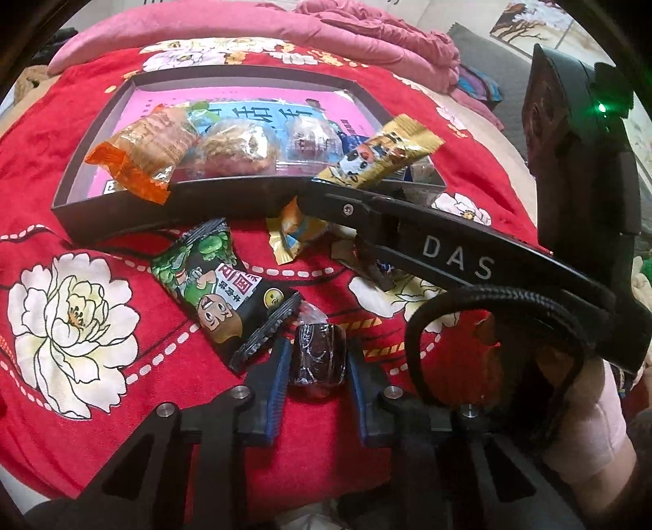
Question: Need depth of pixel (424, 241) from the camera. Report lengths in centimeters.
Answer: 6.3 centimeters

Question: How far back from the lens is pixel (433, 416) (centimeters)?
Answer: 6.8 centimeters

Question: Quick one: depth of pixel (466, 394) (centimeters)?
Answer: 13.8 centimeters

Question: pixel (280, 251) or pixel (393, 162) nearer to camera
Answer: Pixel (393, 162)

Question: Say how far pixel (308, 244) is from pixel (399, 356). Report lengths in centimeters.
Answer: 8.7 centimeters

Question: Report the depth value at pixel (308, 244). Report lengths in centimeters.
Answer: 15.4 centimeters

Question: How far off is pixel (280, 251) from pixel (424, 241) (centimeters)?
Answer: 10.0 centimeters

